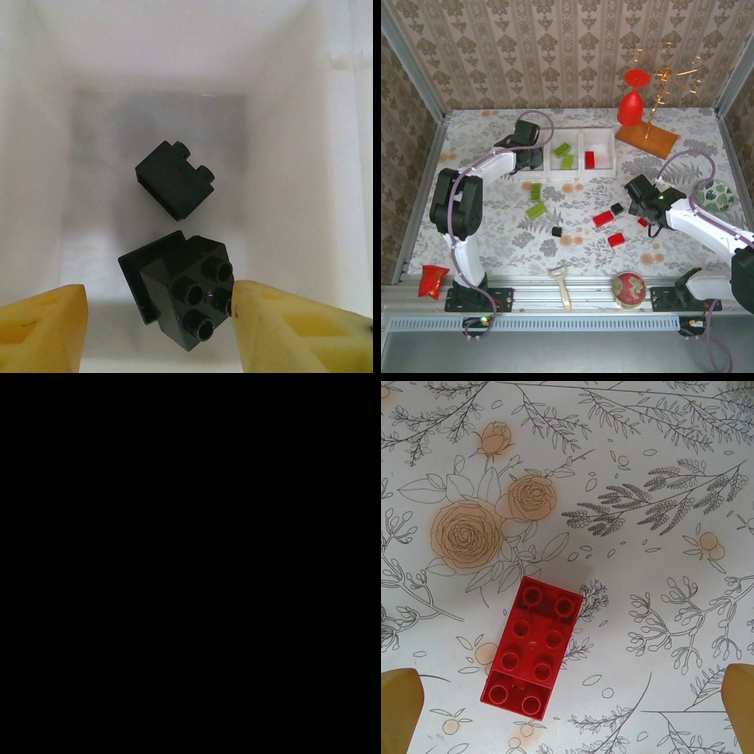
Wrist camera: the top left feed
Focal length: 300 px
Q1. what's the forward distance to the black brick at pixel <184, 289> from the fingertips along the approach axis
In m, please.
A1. 0.014 metres.

